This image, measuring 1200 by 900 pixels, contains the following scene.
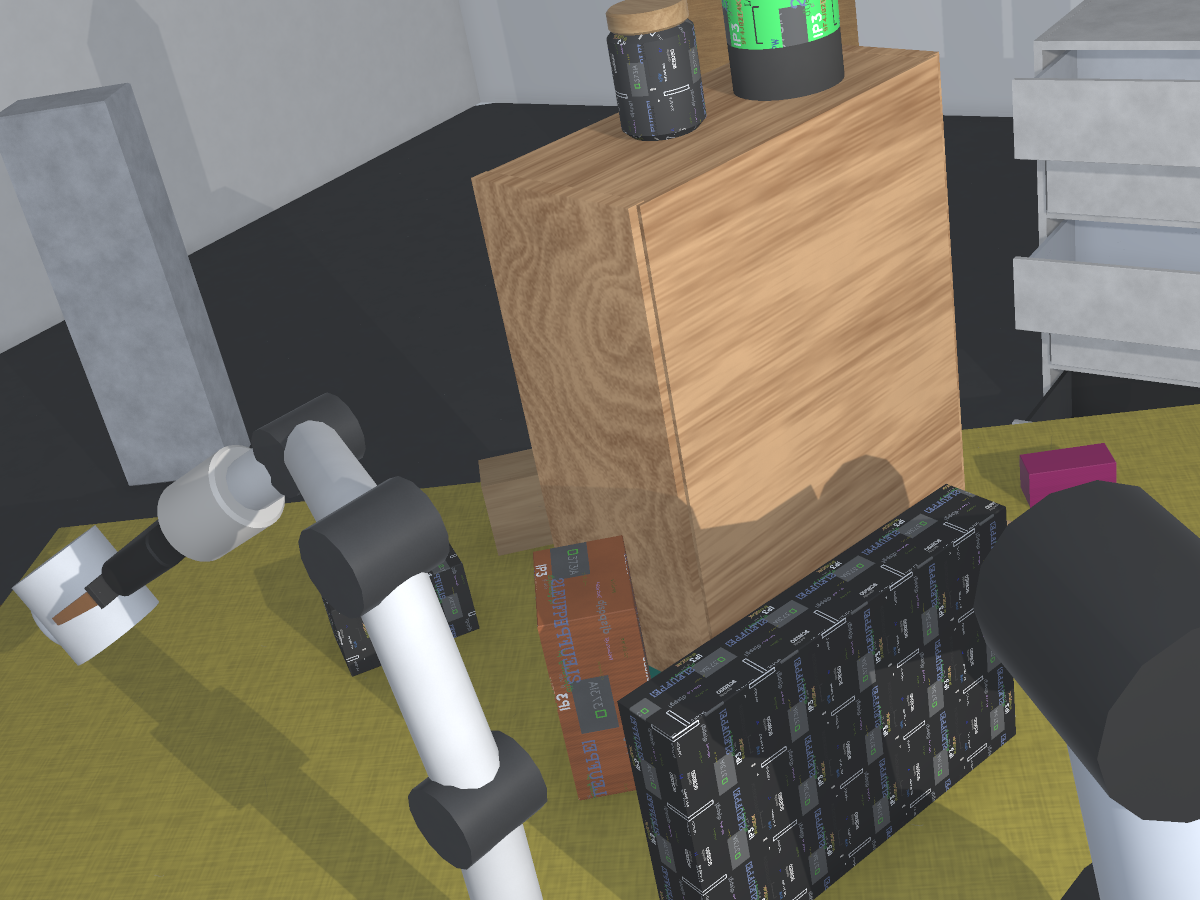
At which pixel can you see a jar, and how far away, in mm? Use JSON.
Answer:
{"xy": [655, 68], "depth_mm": 1041}

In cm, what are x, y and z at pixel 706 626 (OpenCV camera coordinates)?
(8.3, 13.8, 112.7)

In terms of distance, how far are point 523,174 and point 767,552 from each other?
0.353 metres

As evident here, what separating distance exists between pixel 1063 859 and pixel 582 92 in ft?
15.238

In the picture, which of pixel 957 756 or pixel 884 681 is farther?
pixel 957 756

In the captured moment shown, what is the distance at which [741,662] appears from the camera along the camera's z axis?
0.868 m

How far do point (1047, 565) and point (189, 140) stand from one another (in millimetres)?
4326

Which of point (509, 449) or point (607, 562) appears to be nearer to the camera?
point (607, 562)

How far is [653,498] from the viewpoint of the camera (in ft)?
3.572

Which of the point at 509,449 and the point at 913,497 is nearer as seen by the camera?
the point at 913,497

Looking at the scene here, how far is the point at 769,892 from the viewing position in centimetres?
92.3

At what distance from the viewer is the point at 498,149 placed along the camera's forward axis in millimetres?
5034

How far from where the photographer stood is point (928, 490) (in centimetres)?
129.3

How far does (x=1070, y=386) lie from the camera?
2.757 m

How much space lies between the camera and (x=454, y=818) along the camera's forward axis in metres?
0.787

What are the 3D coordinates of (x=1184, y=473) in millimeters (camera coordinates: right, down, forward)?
(533, 21, 1318)

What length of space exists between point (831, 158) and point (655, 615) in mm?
382

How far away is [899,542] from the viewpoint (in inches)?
37.32
